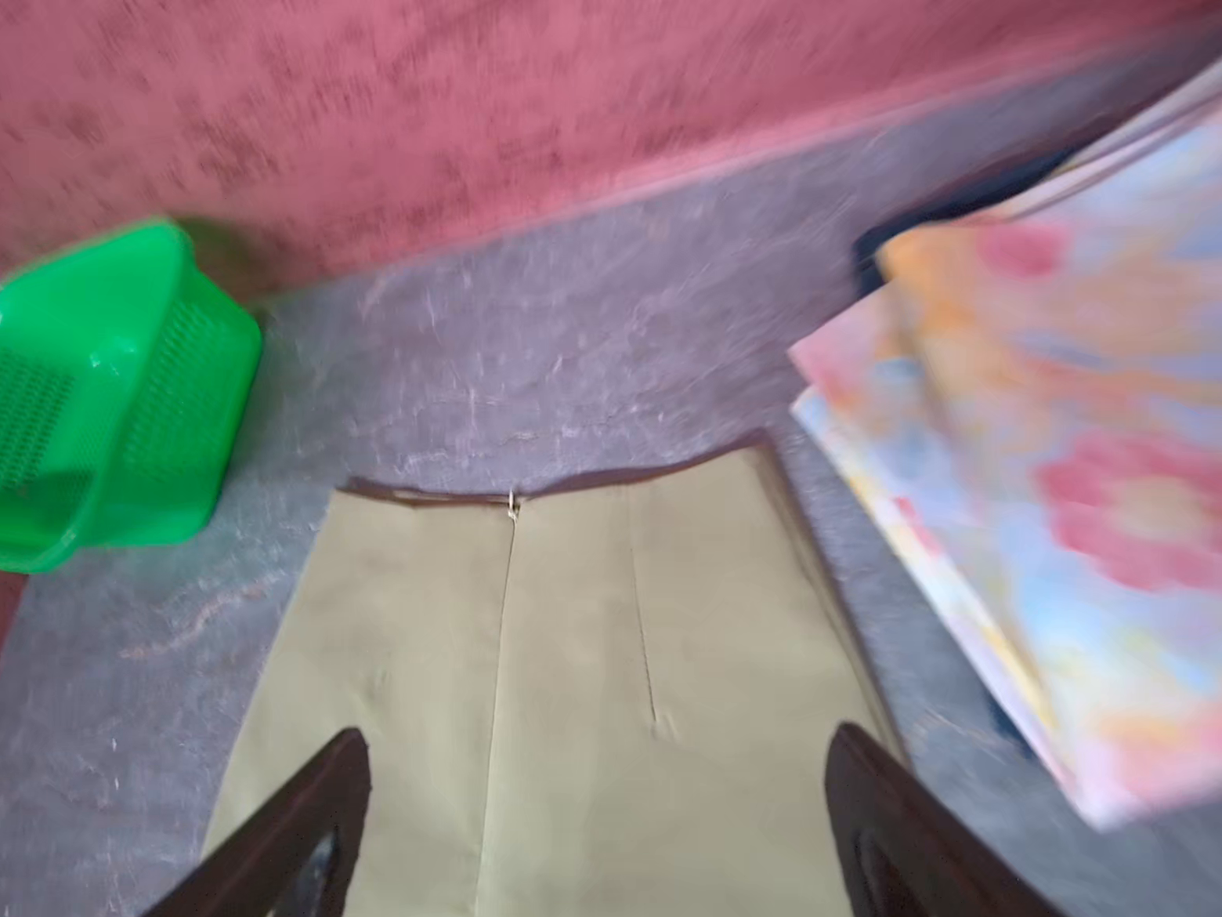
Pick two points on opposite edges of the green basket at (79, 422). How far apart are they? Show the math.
True span: about 26.5 cm
Opposite edges: (32, 571), (134, 228)
Span in the image = sqrt((134 - 32)^2 + (571 - 228)^2) = 358 px
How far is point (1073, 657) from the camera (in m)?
0.154
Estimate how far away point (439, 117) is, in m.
0.341
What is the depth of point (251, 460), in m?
0.450
